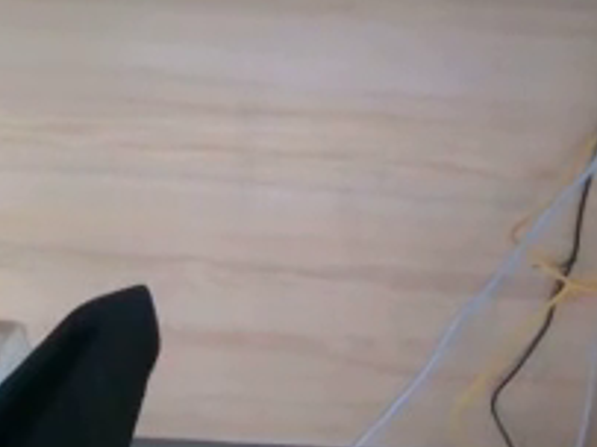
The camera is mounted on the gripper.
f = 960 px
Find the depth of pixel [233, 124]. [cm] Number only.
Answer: 99
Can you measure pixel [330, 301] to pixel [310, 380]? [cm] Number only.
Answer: 14
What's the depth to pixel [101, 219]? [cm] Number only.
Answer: 109
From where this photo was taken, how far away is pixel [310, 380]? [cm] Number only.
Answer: 119
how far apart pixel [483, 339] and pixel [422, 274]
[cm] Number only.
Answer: 11
